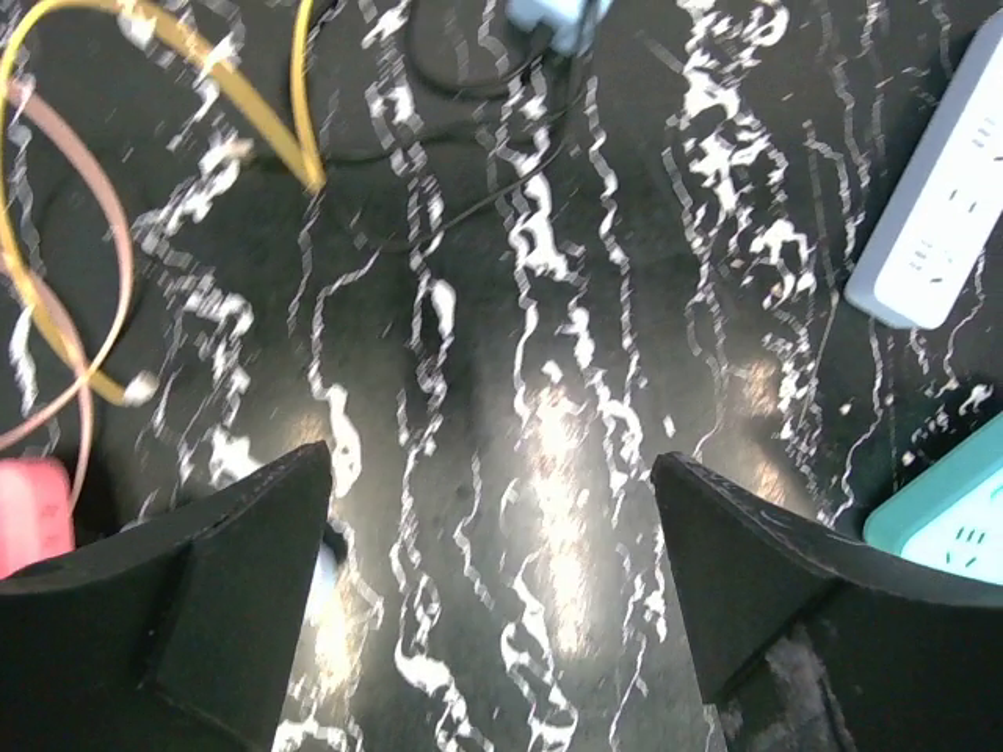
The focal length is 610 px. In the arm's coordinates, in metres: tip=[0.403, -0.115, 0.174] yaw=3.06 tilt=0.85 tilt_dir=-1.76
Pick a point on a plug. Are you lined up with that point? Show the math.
Plug: pixel (566, 38)
Where the gripper would land, going straight down: (456, 410)
Gap right in the image ≈ 0.048 m
Gap up in the image ≈ 0.181 m
Image right, in the arm's axes = (cos(yaw), sin(yaw)) = (cos(3.06), sin(3.06)) = (-0.997, 0.082)
Image up, in the arm's axes = (-sin(yaw), cos(yaw)) = (-0.082, -0.997)
Move = gap right × image right + gap up × image up = 0.048 × (-0.997, 0.082) + 0.181 × (-0.082, -0.997) = (-0.063, -0.177) m
Target = tip + move = (0.403, -0.115) + (-0.063, -0.177) = (0.340, -0.292) m
Length of the move = √((-0.063)² + (-0.177)²) = 0.188 m
Lined up (within 0.02 m)? 0.188 ≥ 0.02, so no
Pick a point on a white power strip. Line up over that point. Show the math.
White power strip: pixel (942, 212)
Where the gripper would land, going straight down: (456, 410)
Gap right in the image ≈ 0.241 m
Gap up in the image ≈ 0.104 m
Image right, in the arm's axes = (cos(yaw), sin(yaw)) = (cos(3.06), sin(3.06)) = (-0.997, 0.082)
Image up, in the arm's axes = (-sin(yaw), cos(yaw)) = (-0.082, -0.997)
Move = gap right × image right + gap up × image up = 0.241 × (-0.997, 0.082) + 0.104 × (-0.082, -0.997) = (-0.249, -0.084) m
Target = tip + move = (0.403, -0.115) + (-0.249, -0.084) = (0.154, -0.199) m
Length of the move = √((-0.249)² + (-0.084)²) = 0.263 m
Lined up before the move (within 0.02 m)? 0.263 ≥ 0.02, so no
